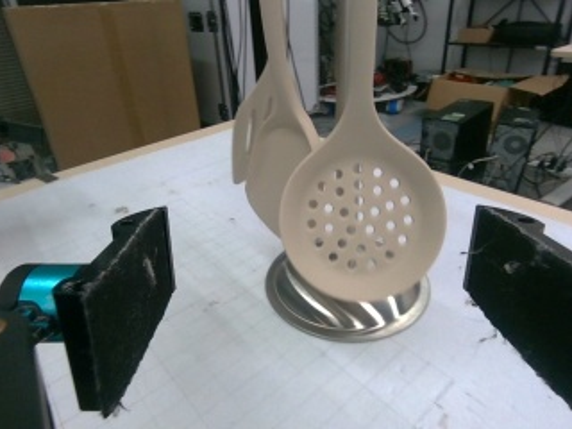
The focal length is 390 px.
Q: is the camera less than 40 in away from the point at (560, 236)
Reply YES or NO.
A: YES
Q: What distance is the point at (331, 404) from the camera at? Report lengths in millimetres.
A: 256 mm
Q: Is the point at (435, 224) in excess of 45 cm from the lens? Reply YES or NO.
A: NO
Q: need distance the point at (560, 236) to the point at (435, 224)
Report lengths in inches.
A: 9.7 in
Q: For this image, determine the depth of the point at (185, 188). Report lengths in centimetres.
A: 55.6 cm
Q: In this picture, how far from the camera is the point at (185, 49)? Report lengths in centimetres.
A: 195.3 cm
